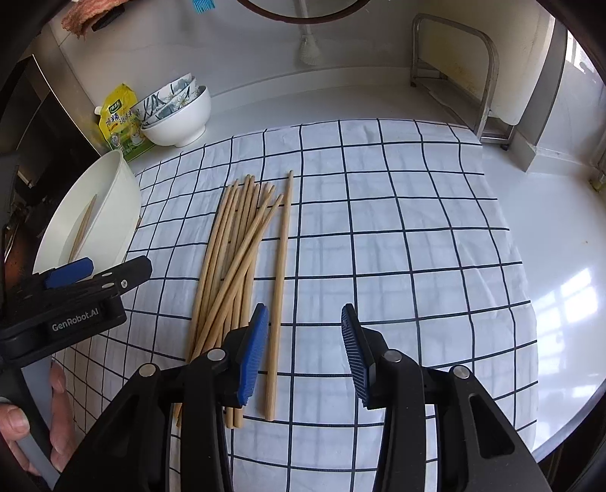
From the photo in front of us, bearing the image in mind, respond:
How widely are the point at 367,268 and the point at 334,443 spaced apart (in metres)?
0.140

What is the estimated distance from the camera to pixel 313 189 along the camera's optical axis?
0.764 feet

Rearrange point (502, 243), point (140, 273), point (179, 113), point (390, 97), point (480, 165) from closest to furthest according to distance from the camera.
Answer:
point (140, 273)
point (502, 243)
point (480, 165)
point (179, 113)
point (390, 97)

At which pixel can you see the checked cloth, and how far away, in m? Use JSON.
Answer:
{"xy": [398, 227], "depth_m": 0.196}

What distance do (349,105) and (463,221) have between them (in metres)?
0.261

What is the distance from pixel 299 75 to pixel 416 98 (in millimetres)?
215

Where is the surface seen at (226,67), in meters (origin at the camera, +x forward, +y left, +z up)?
(0.303, 0.144, 0.352)

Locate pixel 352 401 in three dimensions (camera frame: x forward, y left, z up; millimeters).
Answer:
(141, -34, -102)

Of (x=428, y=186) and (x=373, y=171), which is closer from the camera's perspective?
(x=428, y=186)

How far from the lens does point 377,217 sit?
20.4 centimetres

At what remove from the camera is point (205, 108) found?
0.297 meters

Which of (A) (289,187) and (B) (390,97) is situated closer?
(A) (289,187)

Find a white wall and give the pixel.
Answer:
(227, 49)

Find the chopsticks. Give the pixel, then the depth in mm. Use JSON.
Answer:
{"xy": [242, 265], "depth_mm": 196}

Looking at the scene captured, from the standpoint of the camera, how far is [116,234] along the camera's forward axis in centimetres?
21.4

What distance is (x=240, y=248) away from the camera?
20.2 cm

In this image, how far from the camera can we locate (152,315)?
0.652 feet

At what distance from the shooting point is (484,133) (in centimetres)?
21.0

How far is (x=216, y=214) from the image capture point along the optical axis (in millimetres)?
243

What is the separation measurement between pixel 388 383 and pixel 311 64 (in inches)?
18.53
